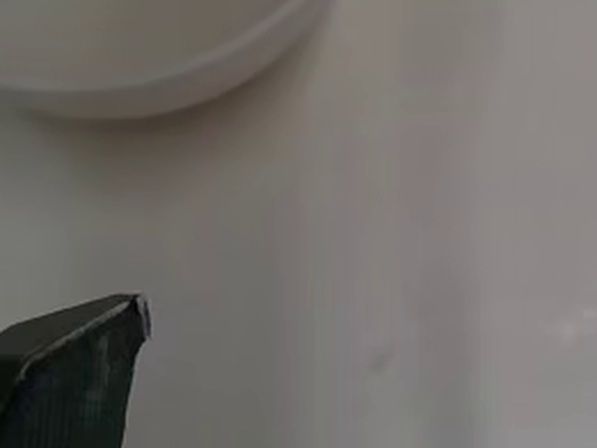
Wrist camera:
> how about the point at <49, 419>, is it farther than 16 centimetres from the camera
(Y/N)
N
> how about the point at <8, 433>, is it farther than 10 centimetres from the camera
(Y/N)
N
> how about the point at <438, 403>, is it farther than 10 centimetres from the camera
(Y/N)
Y
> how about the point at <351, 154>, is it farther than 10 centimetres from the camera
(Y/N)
Y
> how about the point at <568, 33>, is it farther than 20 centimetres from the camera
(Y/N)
Y
